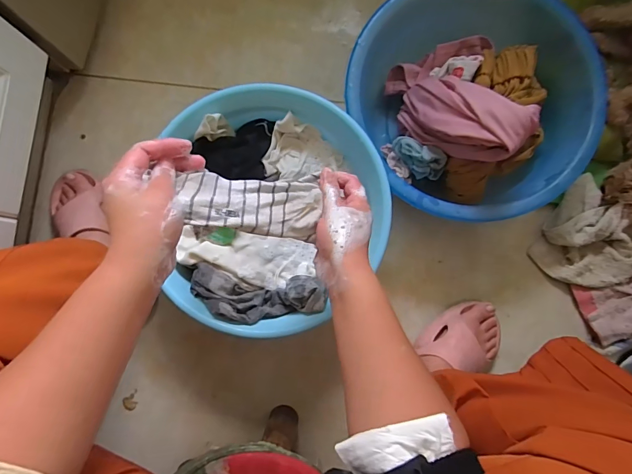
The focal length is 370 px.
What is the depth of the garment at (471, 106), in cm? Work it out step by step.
Endpoints: (426, 56), (505, 159)
True size ≈ 19.0 cm
Size in the image = √((505 − 426)² + (159 − 56)²) = 130 px
Distance from the camera = focal length × true size / size in the image = 370 × 19.0 / 130 = 54.1 cm
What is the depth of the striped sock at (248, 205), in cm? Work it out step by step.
Endpoints: (178, 202), (322, 208)
True size ≈ 13.8 cm
Size in the image = √((322 − 178)² + (208 − 202)²) = 144 px
Distance from the camera = focal length × true size / size in the image = 370 × 13.8 / 144 = 35.5 cm
